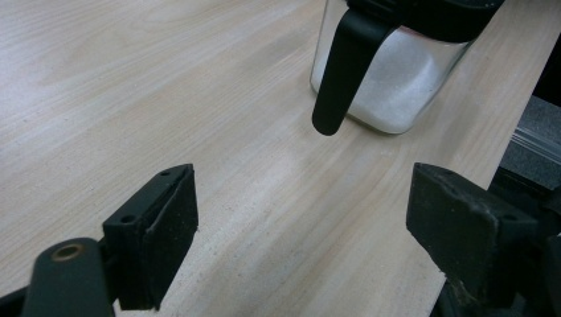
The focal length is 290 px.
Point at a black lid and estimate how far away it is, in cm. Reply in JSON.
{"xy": [449, 20], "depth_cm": 11.1}
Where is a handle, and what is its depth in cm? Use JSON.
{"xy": [371, 20], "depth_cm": 11.2}
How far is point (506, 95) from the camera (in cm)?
20.9
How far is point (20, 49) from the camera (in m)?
0.186
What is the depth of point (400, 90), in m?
0.148
